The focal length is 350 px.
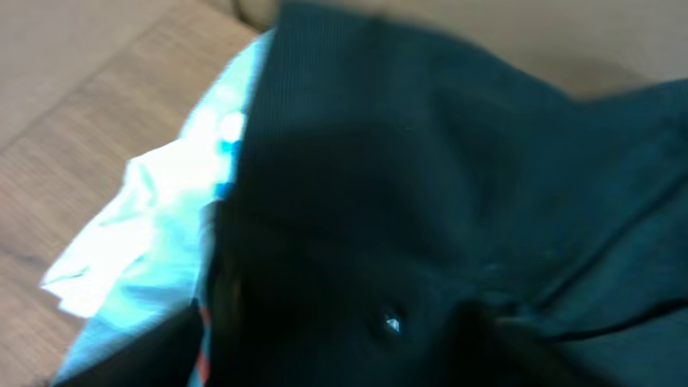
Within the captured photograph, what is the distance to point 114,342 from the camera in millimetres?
182

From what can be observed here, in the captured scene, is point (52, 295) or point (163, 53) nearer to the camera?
point (52, 295)

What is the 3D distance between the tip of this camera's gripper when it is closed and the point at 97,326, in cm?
16.9

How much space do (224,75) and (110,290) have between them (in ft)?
0.457

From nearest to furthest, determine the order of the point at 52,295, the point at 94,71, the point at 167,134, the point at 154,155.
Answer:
the point at 154,155 → the point at 52,295 → the point at 167,134 → the point at 94,71

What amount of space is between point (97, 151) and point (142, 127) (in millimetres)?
40

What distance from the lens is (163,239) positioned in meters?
0.193

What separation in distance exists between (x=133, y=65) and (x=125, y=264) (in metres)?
0.214

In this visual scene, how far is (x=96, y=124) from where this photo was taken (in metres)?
0.298

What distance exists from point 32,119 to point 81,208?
4.08 inches

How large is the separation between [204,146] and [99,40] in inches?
9.42

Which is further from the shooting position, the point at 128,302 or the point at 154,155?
the point at 154,155

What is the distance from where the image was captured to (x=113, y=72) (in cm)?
31.8

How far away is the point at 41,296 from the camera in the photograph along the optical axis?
9.61 inches

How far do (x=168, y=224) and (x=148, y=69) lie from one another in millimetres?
199

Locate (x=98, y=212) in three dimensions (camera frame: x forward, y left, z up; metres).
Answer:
(0.267, 0.191, -0.014)

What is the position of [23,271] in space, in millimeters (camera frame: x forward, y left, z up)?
(251, 234, -56)

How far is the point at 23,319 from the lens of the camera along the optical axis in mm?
238

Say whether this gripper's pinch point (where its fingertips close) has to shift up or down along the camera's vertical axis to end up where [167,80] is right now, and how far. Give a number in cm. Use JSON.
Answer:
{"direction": "up", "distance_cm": 13.8}

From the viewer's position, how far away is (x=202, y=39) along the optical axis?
0.332 m

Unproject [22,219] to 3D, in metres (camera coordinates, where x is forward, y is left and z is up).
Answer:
(0.265, 0.248, -0.019)

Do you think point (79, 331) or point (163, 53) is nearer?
point (79, 331)

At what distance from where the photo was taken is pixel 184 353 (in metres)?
0.076

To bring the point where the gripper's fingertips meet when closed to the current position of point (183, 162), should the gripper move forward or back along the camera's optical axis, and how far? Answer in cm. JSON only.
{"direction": "forward", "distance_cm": 10.7}

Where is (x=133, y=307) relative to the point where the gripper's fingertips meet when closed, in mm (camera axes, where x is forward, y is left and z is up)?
(90, 112, -27)

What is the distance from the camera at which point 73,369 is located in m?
0.179

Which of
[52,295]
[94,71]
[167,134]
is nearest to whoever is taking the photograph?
[52,295]
